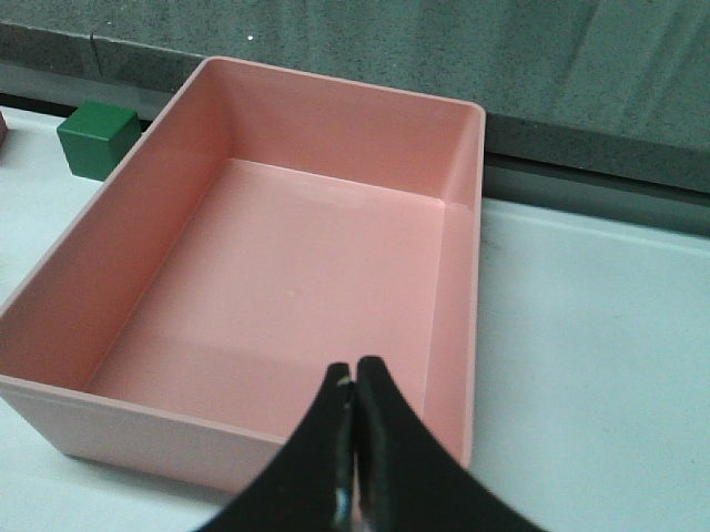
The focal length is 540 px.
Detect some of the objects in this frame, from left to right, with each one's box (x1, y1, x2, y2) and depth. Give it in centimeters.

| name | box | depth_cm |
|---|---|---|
| pink plastic bin | [0, 58, 485, 491] | 47.6 |
| green cube block | [57, 101, 141, 181] | 46.5 |

